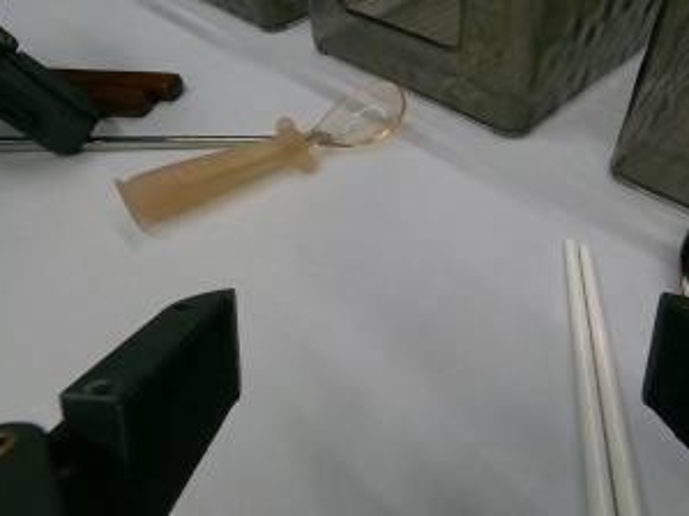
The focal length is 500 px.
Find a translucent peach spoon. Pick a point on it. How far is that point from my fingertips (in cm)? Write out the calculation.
Where the fingertips would meet: at (431, 305), depth ≈ 11.2 cm
Translucent peach spoon: at (176, 187), depth ≈ 20.5 cm
Forward = object depth − fingertip depth = 20.5 − 11.2 = 9.3 cm
Right of the fingertips ≈ -9.7 cm
Down from the fingertips ≈ -4.3 cm
Straight-line distance = √(forward² + right² + down²) = √(9.3² + (-9.7)² + (-4.3)²) = 14.1 cm
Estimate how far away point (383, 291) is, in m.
0.176
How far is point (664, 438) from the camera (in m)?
0.136
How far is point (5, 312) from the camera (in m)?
0.179
